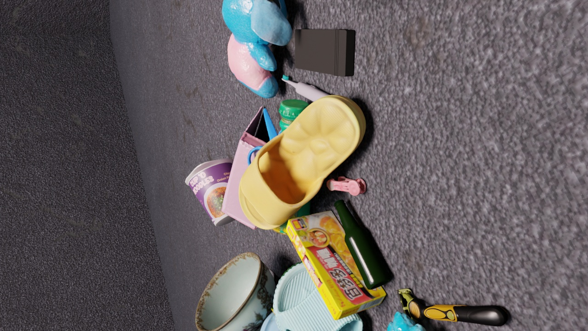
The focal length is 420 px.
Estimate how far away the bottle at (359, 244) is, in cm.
55.4
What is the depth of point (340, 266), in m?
0.57
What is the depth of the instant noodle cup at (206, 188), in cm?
96.2
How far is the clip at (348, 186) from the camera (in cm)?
56.3
